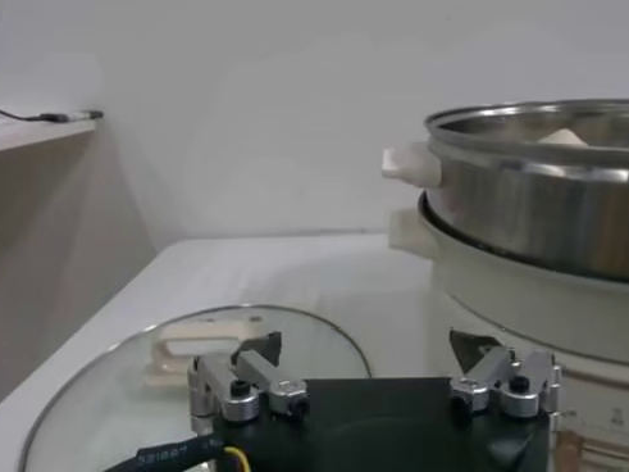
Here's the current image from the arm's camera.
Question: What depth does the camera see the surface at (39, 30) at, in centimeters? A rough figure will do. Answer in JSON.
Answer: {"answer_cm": 68}

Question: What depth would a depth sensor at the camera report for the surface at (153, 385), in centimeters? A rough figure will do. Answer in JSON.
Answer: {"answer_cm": 38}

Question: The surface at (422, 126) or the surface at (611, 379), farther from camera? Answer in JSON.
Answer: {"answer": "surface at (422, 126)"}

